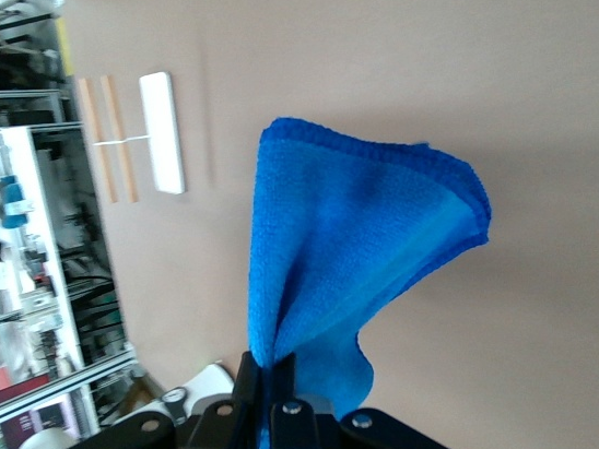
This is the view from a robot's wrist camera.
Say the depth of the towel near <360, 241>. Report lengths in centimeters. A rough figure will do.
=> About 15 centimeters
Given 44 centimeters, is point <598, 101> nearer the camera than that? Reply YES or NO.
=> YES
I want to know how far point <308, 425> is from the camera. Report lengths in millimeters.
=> About 110 millimeters
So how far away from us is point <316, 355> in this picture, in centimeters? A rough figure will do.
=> About 15 centimeters
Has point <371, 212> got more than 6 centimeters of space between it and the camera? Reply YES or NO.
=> YES
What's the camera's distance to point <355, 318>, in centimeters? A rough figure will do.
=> About 15 centimeters
